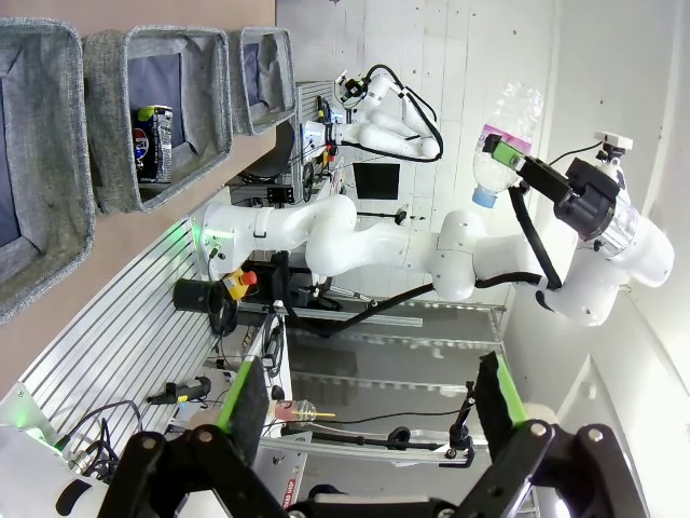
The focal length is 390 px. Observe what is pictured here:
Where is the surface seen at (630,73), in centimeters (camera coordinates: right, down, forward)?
(173.2, -116.7, 174.0)

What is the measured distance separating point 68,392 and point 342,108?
8.110ft

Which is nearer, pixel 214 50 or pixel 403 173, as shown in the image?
pixel 214 50

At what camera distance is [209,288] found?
89.6 centimetres

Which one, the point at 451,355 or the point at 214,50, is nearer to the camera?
the point at 214,50

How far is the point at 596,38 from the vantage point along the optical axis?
2080 mm

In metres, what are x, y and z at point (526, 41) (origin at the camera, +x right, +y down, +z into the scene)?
(1.588, -1.978, 2.829)

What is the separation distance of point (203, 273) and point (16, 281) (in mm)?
729

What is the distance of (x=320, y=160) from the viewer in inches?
93.72

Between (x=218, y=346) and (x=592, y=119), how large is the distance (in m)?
2.736

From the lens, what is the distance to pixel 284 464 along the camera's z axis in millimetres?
1095

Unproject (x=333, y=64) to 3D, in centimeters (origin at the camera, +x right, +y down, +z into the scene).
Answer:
(-13.4, -184.8, 329.8)

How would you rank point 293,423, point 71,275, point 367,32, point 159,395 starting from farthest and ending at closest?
point 367,32
point 293,423
point 159,395
point 71,275

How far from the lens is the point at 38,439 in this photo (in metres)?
0.383

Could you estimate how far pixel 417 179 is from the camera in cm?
360.3

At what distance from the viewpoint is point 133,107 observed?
1.466 feet

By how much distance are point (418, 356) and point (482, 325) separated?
82.9cm

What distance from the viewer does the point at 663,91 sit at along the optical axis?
1.433 m

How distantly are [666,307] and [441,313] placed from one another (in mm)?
2789

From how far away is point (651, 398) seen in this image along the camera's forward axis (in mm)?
1422

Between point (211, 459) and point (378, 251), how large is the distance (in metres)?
0.864

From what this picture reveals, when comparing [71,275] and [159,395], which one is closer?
[71,275]

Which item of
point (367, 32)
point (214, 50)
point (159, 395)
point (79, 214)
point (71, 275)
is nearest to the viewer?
point (79, 214)
